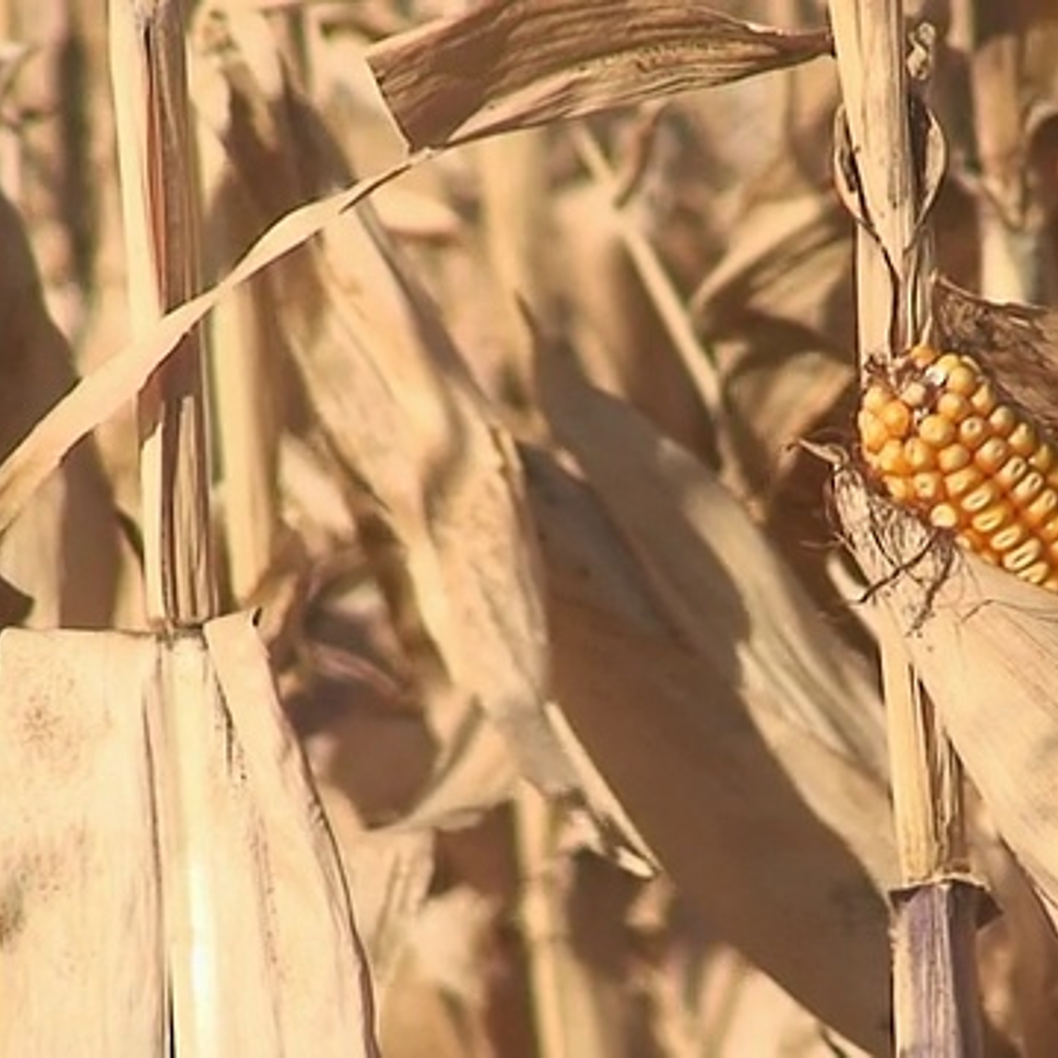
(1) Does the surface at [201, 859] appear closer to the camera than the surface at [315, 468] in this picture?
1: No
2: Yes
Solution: 2
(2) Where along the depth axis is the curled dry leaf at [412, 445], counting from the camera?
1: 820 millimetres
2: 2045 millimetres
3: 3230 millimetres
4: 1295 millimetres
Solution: 4
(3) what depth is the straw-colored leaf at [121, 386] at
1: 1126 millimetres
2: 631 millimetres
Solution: 1
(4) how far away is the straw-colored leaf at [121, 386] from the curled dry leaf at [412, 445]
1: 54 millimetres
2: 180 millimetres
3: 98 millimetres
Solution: 2
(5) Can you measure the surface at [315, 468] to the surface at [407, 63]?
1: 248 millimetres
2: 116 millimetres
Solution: 1
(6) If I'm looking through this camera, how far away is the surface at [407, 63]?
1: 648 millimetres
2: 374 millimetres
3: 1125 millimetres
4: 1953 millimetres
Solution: 3
